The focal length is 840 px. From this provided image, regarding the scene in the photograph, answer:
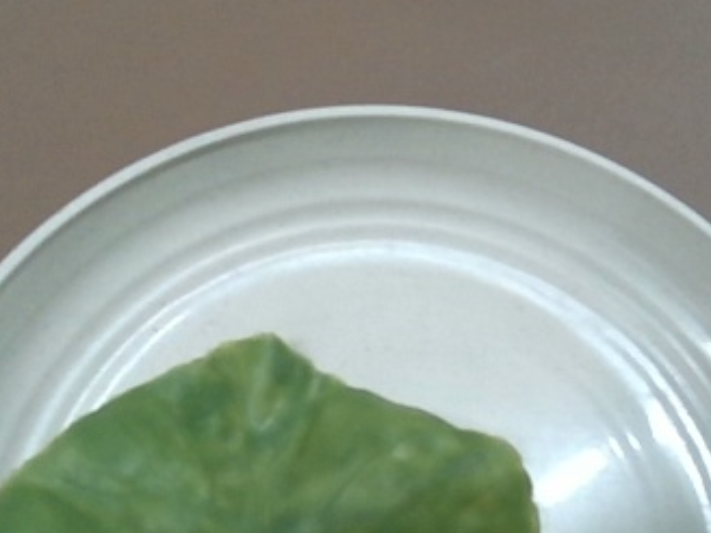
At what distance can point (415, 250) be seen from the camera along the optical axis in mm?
202

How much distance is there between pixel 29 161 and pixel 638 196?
0.495 feet

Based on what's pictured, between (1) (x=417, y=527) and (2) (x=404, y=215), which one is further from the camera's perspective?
(2) (x=404, y=215)

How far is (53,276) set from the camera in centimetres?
17.7

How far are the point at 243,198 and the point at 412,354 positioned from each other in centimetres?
5.3

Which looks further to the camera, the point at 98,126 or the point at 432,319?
the point at 98,126

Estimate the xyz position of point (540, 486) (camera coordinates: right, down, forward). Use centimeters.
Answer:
(4.0, 4.8, 17.8)

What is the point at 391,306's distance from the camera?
0.646 feet

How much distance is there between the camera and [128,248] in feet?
0.614

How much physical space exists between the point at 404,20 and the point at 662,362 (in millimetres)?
127

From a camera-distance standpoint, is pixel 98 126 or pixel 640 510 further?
pixel 98 126

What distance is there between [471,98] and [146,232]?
0.336ft

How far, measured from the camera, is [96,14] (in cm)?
24.6

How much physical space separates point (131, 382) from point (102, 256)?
2.8 centimetres

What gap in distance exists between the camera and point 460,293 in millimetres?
199

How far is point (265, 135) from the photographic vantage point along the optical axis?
196mm

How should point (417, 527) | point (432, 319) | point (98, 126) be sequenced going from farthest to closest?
point (98, 126)
point (432, 319)
point (417, 527)

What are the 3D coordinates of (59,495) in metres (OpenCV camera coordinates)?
(-0.055, 0.043, 0.155)

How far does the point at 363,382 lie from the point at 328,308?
20 mm

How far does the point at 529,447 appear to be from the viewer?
0.182 metres

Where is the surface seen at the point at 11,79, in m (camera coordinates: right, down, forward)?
(-0.092, -0.050, 0.232)

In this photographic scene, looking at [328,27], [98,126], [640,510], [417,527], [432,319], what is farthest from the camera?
[328,27]

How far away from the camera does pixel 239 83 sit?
0.237 meters
